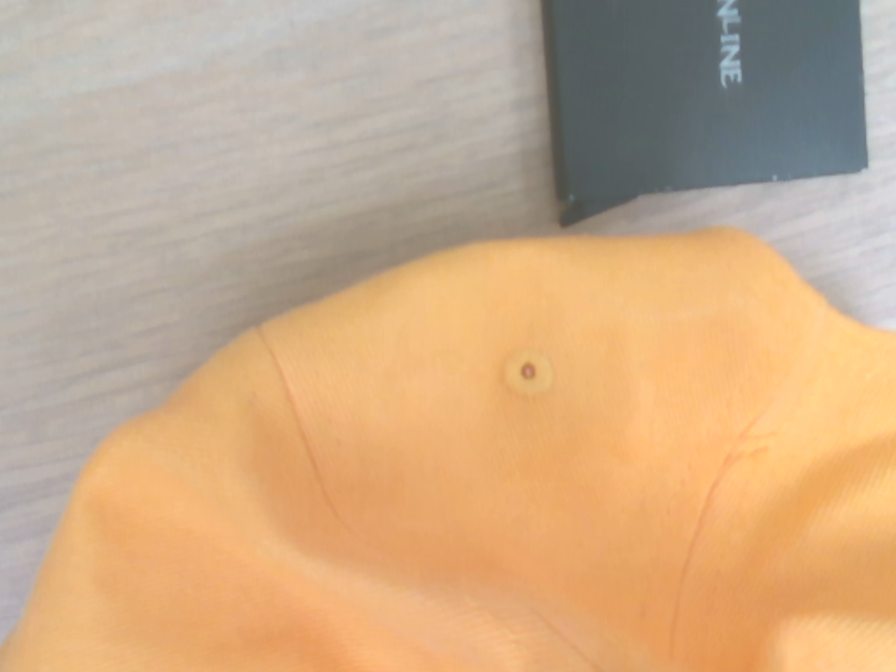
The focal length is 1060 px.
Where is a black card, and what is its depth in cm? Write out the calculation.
Pixel: (700, 25)
Edge pixels: (545, 44), (859, 27)
Size in pixels = √((859 − 545)² + (44 − 27)²) = 314 px
Actual size ≈ 6.0 cm
Distance = focal length × actual size ÷ size in pixels = 1060 × 6.0 ÷ 314 = 20.3 cm
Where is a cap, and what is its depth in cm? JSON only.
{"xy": [547, 497], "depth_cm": 18.1}
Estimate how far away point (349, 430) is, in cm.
17.6
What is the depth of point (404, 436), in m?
0.178
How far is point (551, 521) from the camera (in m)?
0.182
